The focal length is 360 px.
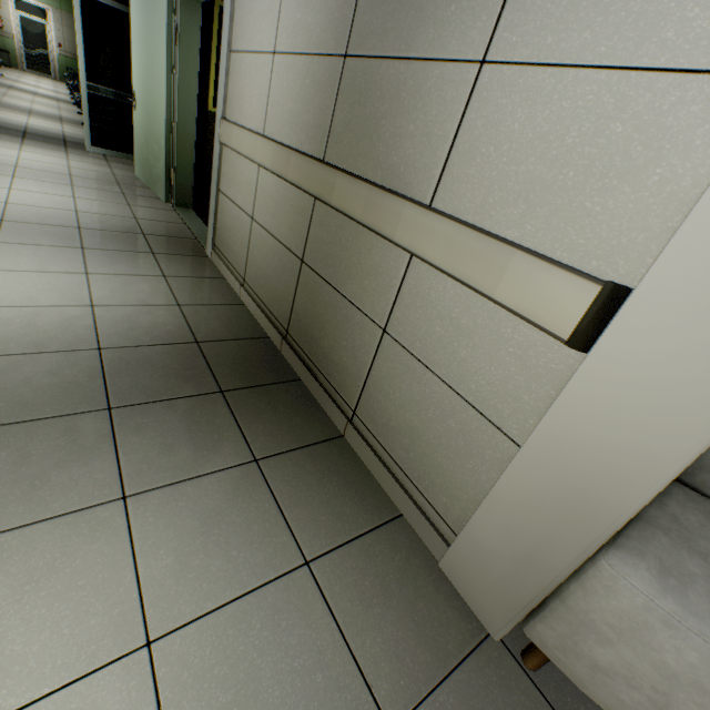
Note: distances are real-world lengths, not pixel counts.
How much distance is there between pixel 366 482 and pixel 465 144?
142cm

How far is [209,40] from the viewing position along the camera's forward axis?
4.06 m

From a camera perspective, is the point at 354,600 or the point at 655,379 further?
the point at 354,600

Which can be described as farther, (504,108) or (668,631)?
(504,108)

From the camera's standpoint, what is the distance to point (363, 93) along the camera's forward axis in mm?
1552

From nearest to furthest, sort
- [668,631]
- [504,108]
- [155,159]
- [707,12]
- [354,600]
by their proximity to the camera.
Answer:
1. [707,12]
2. [668,631]
3. [504,108]
4. [354,600]
5. [155,159]

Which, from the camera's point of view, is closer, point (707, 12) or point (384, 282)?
point (707, 12)

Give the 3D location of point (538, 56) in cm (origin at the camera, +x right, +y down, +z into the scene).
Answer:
(51, -83, 98)

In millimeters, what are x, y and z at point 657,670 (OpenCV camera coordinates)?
(756, 789, 887)

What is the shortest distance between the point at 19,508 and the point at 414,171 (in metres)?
1.82

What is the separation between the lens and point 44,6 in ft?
47.7

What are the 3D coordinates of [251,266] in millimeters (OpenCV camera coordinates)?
(-794, -675, 2719)

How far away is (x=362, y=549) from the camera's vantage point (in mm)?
1383

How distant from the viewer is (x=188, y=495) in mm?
1372

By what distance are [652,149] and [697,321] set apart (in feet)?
1.33

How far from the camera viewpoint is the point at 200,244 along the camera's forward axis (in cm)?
368

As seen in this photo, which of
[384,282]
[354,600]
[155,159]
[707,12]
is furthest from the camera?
[155,159]

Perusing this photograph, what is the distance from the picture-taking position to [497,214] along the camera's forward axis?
1117 millimetres

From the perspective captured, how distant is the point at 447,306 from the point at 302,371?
114cm

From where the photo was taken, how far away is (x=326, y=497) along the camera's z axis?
1.54 meters

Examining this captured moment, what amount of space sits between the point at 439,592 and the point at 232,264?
275 cm

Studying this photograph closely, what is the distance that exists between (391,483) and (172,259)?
9.16 feet

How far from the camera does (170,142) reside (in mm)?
4168
